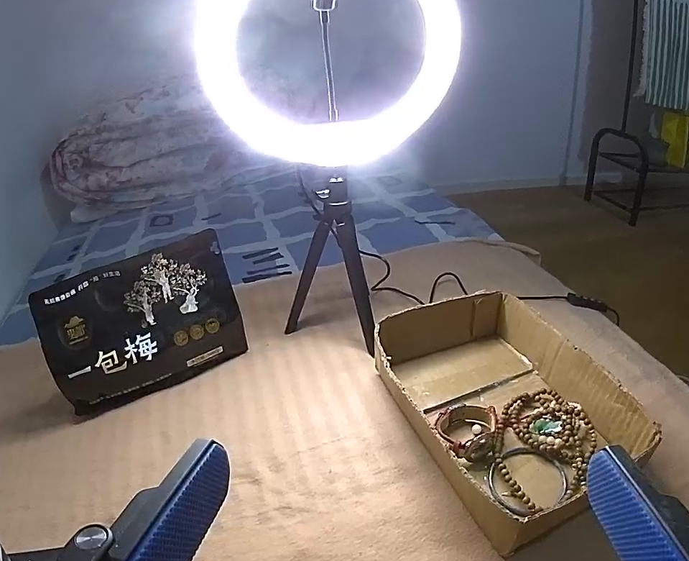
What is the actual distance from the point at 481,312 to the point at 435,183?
157.8 cm

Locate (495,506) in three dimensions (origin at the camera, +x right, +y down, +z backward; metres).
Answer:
(0.098, 0.150, -0.254)

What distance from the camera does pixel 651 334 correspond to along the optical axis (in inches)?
39.40

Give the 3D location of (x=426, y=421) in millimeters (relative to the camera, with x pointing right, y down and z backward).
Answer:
(63, 109, -329)

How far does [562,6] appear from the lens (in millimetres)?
1634

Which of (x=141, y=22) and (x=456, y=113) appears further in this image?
(x=456, y=113)

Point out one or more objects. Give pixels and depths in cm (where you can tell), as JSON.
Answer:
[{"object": "brown strap bracelet", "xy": [467, 428]}, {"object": "dark bangle", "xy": [527, 477]}, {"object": "open cardboard box", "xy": [617, 399], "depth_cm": 33.8}, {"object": "small tripod", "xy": [351, 269], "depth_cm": 50.2}, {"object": "black snack bag", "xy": [141, 321], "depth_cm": 45.4}, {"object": "green pendant", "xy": [550, 425], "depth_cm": 36.5}]

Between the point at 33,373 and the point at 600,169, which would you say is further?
the point at 600,169

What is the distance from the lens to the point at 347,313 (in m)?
0.59

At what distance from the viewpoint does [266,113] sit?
0.41 metres

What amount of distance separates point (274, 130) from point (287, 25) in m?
0.11

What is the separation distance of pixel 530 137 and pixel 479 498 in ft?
6.74

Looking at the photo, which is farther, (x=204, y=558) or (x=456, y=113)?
(x=456, y=113)

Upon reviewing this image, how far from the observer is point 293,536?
0.31 meters

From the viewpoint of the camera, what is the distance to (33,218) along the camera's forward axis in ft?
3.02

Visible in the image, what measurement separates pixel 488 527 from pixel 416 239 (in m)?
0.57

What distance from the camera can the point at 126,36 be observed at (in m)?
1.23

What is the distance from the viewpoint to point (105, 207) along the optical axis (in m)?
1.08
